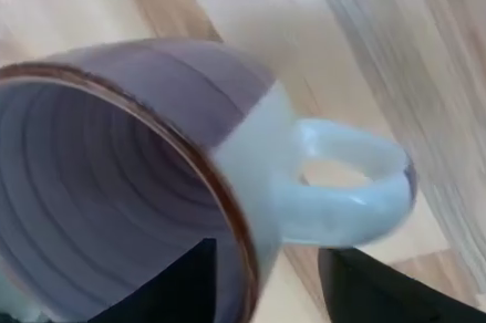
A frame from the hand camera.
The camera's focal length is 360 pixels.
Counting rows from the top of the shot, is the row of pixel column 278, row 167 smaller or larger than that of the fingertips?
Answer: smaller
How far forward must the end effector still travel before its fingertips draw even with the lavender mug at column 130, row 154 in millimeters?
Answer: approx. 36 mm
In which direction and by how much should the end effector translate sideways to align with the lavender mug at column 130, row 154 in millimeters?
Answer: left by 49 mm
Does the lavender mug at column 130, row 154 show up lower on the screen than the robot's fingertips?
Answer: no
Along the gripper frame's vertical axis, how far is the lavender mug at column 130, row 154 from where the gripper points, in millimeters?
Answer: up by 22 mm
